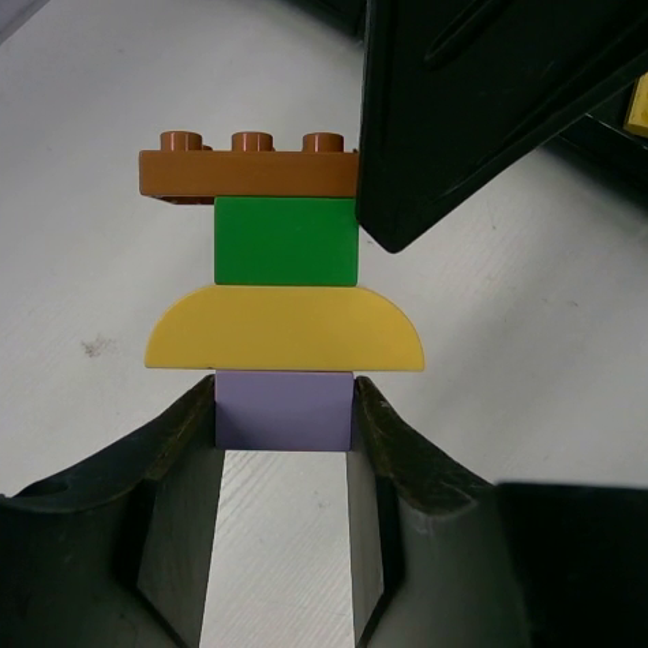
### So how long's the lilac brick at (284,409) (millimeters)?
About 31 mm.

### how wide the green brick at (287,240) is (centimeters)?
About 1.8 cm.

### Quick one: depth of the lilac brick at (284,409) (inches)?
About 4.8 in.

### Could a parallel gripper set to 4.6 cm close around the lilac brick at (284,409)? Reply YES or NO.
YES.

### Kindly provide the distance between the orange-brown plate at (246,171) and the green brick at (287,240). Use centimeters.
About 1.7 cm.

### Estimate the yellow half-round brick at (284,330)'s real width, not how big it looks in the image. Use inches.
About 0.7 in.

